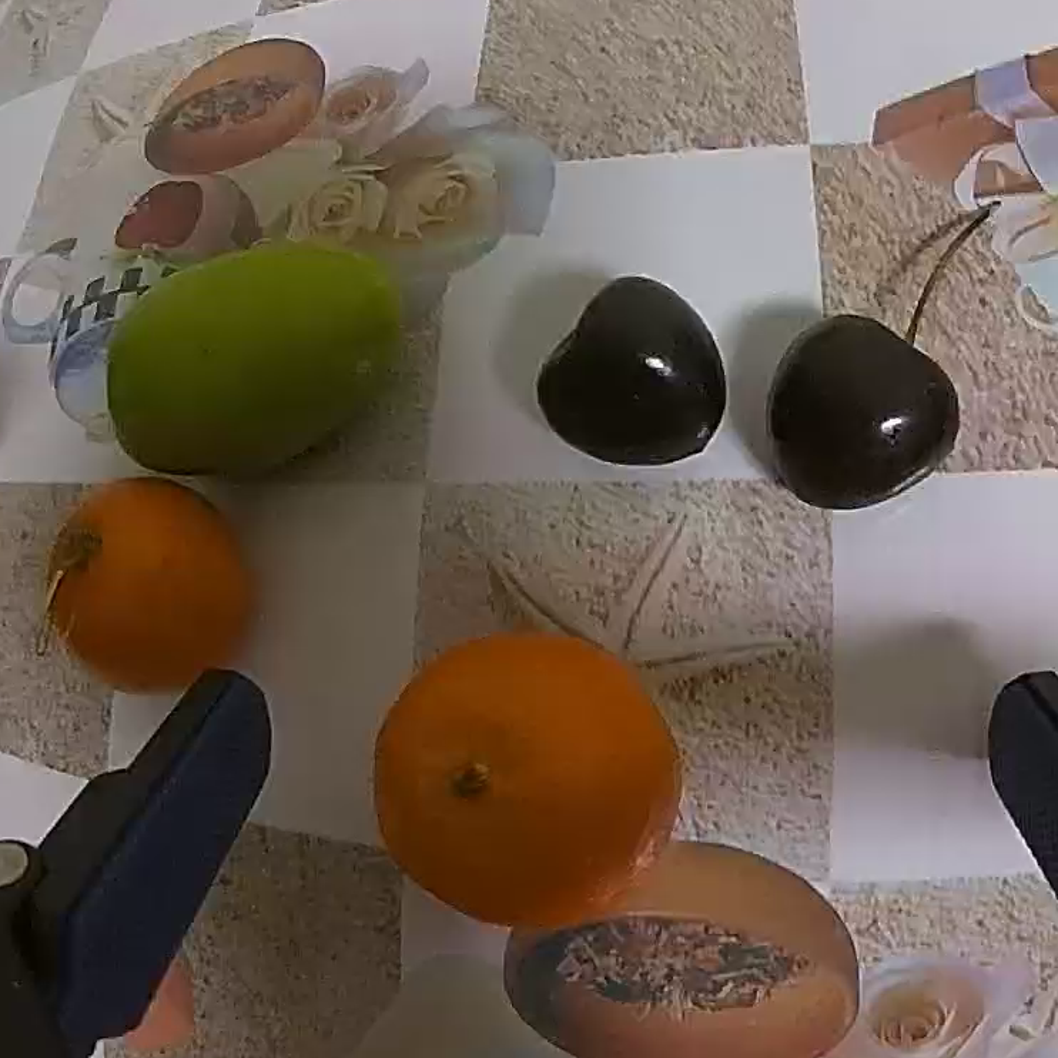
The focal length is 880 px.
Can I get the width of the dark fruit seen at x=630, y=387?
a) 0.7 centimeters b) 4.6 centimeters c) 2.5 centimeters d) 1.3 centimeters
c)
If you measured straight from the green fruit seen at x=251, y=355 to the orange seen at x=528, y=773 with a ruler, what would you get?
a) 10.6 centimeters b) 5.3 centimeters c) 7.5 centimeters d) 3.8 centimeters
c)
